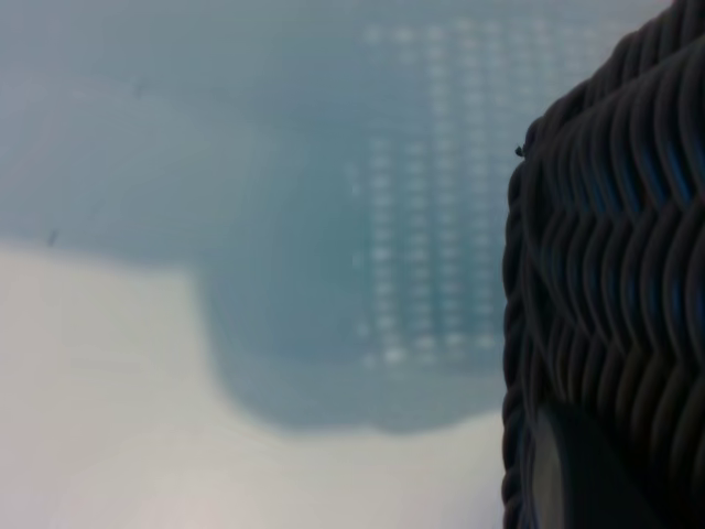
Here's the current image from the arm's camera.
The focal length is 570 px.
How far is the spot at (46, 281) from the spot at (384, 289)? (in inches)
Approximately 4.0 inches.
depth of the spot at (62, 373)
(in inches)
6.3 inches from the camera.
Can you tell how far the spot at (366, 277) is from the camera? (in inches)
7.6 inches or so.
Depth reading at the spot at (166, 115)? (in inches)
I'd say 6.4 inches.
